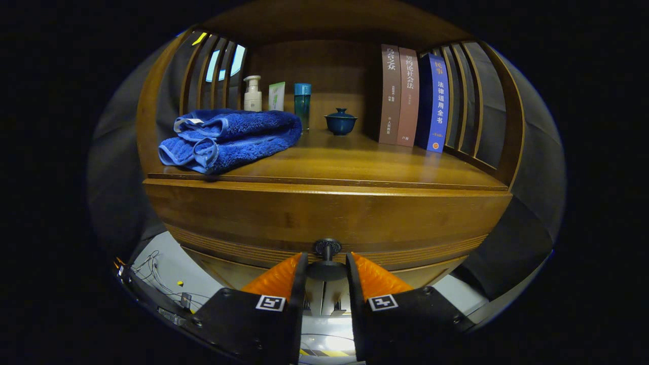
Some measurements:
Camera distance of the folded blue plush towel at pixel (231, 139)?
Maybe 14.7 centimetres.
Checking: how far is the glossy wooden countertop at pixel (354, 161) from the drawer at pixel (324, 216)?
The distance is about 8.2 centimetres.
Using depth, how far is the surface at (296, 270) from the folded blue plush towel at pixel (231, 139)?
15.6 centimetres or so.
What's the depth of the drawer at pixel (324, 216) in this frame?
About 12.6 centimetres from the camera.
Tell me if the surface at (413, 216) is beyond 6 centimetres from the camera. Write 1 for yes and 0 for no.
1
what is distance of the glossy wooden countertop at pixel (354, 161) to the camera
Close to 17.5 centimetres.
